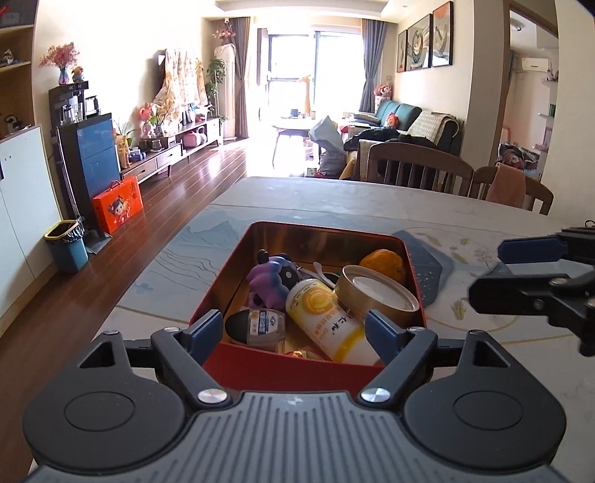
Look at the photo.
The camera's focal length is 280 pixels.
Pixel column 264, row 162 lies at roughly 3.37 m from the camera.
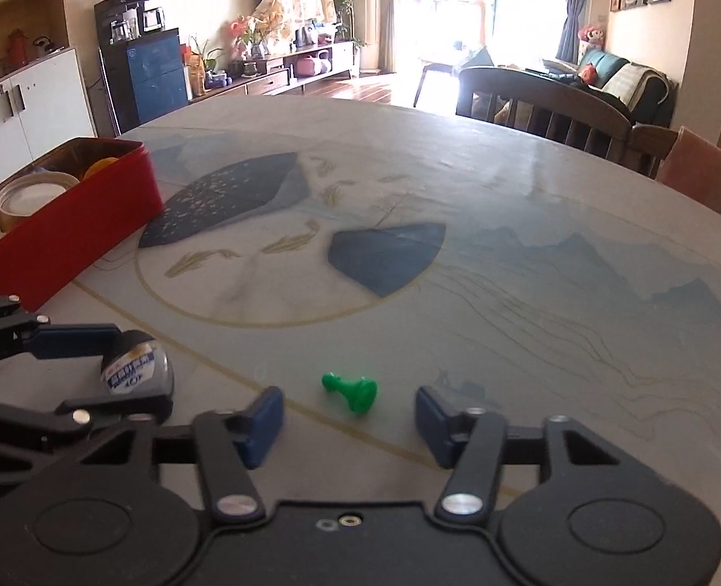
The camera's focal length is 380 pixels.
Pixel column 674, row 278 lies at roughly 0.24 m from the camera.
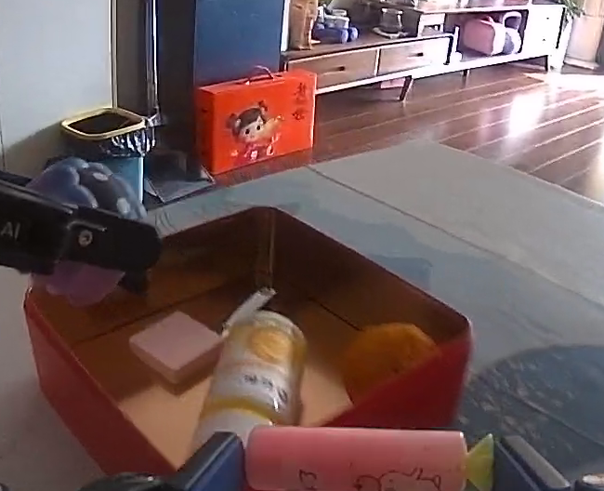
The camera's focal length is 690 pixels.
Pixel column 239, row 33 lies at roughly 2.40 m from the camera.
